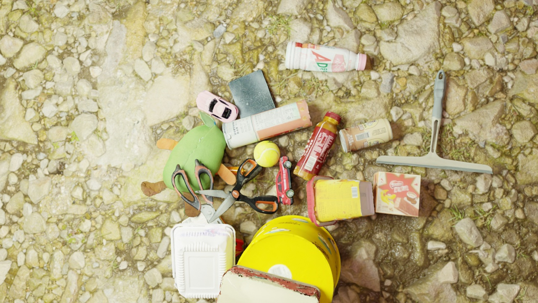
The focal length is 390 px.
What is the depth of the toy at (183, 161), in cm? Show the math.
Edge pixels: (146, 195), (221, 130)
Real size across the view ≈ 24.3 cm
Size in the image = √((221 - 146)² + (195 - 130)²) = 99 px
Distance from the camera = focal length · real size / size in the image = 390 · 24.3 / 99 = 95.7 cm
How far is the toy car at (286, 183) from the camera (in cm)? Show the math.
Edge pixels: (282, 156), (286, 204)
Real size across the view ≈ 11.8 cm
Size in the image = √((286 - 282)² + (204 - 156)²) = 48 px
Distance from the camera = focal length · real size / size in the image = 390 · 11.8 / 48 = 95.9 cm
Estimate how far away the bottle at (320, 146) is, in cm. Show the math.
Edge pixels: (335, 113), (303, 178)
Real size across the view ≈ 17.8 cm
Size in the image = √((335 - 303)² + (178 - 113)²) = 72 px
Distance from the camera = focal length · real size / size in the image = 390 · 17.8 / 72 = 96.4 cm
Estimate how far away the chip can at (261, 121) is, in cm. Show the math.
Edge pixels: (224, 137), (309, 112)
Real size across the view ≈ 21.9 cm
Size in the image = √((309 - 224)² + (137 - 112)²) = 89 px
Distance from the camera = focal length · real size / size in the image = 390 · 21.9 / 89 = 96.0 cm
